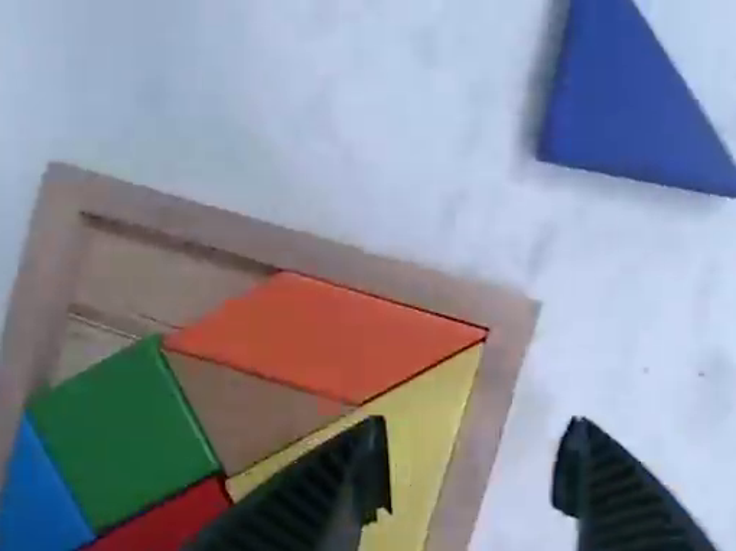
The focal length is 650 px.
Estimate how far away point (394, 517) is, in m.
0.148
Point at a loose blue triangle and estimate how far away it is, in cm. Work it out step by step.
Pixel: (625, 108)
Endpoints: (632, 179), (659, 41)
Span in the image = √((659 - 632)² + (179 - 41)²) = 141 px
Physical span ≈ 3.0 cm
Distance from the camera = focal length × physical span / span in the image = 650 × 3.0 / 141 = 13.8 cm
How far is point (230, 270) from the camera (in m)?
0.152
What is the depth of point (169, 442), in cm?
14.8
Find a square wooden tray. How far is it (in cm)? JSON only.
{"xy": [505, 390], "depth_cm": 14.6}
